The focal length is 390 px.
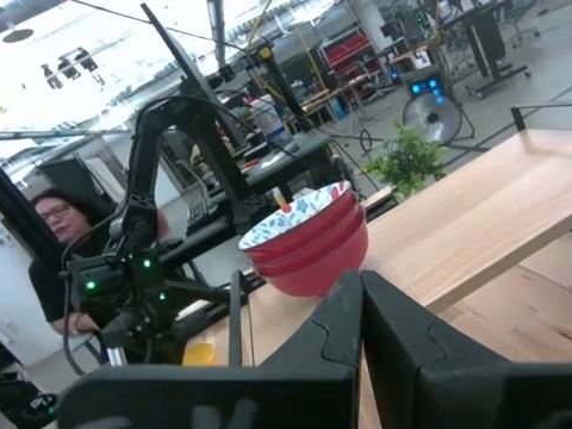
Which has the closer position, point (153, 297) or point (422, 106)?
point (153, 297)

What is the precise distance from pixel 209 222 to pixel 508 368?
4.325 ft

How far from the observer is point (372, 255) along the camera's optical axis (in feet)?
1.262

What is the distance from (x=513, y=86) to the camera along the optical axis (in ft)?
10.795

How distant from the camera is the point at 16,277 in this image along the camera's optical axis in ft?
11.706

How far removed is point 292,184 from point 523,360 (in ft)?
3.149

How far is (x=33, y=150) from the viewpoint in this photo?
3.565m

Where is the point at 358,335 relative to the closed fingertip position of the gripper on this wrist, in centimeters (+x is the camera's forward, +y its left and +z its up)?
(-4.0, 0.8, -0.2)

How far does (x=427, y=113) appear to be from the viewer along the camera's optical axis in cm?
335.7

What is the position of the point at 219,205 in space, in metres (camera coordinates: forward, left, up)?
(1.307, 0.215, 0.029)

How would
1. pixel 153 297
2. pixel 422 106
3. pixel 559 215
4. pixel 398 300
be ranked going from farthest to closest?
1. pixel 422 106
2. pixel 153 297
3. pixel 559 215
4. pixel 398 300

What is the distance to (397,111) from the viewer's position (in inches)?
143.40

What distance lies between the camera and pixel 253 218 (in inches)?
30.66

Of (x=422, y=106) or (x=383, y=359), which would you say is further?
(x=422, y=106)

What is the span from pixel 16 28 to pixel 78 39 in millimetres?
523

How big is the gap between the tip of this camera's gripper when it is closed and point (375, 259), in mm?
275

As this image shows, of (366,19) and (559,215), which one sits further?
(366,19)

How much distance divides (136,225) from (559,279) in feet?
1.962

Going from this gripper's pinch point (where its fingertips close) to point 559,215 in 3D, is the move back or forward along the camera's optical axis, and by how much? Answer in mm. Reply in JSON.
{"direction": "forward", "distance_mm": 173}

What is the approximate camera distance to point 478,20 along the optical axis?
11.082 feet

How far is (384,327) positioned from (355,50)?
4.064 m

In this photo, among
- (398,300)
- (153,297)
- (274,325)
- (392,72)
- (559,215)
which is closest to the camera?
(398,300)

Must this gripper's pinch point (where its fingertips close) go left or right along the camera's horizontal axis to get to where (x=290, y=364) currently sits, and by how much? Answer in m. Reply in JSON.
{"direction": "left", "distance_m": 0.020}

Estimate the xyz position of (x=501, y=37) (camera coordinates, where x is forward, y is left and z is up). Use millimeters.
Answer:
(3421, -2013, 1658)

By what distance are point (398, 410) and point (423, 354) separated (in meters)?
0.017

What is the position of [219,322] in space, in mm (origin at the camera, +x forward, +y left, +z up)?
(801, 133, -220)

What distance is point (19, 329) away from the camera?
138.65 inches
